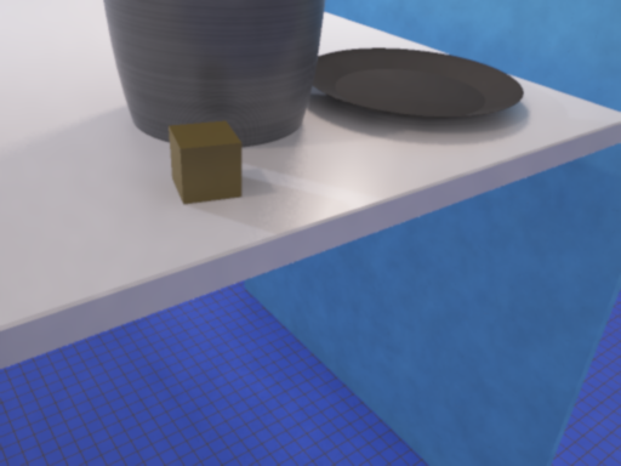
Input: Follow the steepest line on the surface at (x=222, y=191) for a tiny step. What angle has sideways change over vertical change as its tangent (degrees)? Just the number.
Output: 0
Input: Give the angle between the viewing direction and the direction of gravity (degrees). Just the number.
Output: 59
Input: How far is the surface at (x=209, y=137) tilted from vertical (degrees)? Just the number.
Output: 90
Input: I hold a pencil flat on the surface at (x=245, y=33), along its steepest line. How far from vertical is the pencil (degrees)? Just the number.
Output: 2
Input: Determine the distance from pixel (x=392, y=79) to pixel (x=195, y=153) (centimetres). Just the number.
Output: 39
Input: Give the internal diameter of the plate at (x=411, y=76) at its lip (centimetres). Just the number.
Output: 25
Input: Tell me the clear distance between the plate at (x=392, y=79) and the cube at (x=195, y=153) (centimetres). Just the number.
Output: 17
